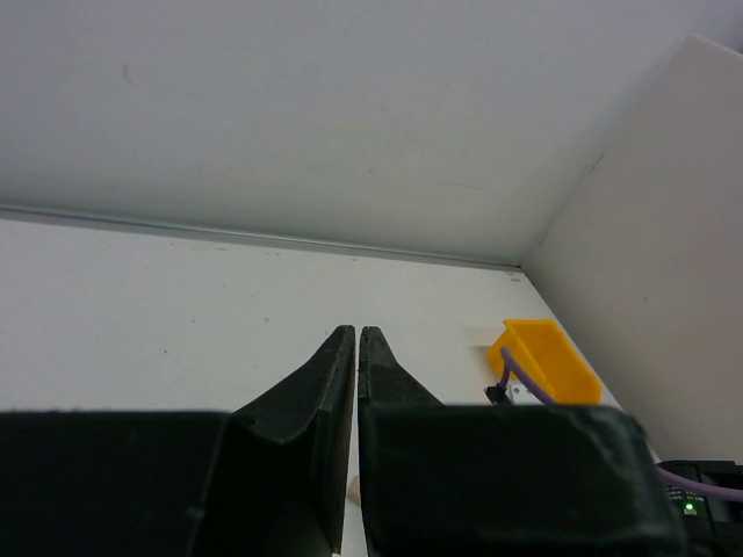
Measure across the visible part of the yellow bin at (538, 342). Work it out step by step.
Physical size ~ 16.9 cm
Opposite edges: (500, 337), (597, 379)
Size in pixels = sqrt((597 - 500)**2 + (379 - 337)**2) = 106 px
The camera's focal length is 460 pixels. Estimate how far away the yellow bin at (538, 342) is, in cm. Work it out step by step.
Depth = focal length * physical size / size in pixels = 460 * 16.9 / 106 = 73.3 cm
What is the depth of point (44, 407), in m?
0.43
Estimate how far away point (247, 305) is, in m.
0.63
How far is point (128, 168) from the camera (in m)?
0.65
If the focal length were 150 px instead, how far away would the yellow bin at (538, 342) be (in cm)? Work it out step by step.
Depth = focal length * physical size / size in pixels = 150 * 16.9 / 106 = 23.9 cm
